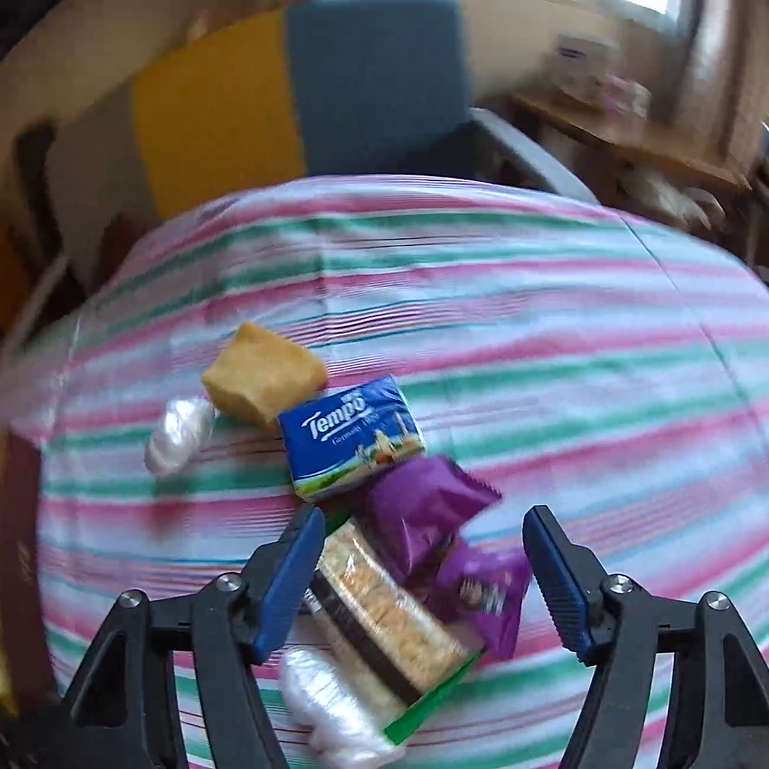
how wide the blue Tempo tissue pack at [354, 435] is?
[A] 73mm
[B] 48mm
[A]
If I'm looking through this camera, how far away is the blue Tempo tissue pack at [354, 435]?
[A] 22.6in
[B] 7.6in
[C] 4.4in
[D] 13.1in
[B]
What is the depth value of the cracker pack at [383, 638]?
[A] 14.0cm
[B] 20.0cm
[A]
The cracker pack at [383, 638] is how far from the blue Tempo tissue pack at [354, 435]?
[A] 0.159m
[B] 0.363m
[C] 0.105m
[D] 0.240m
[C]
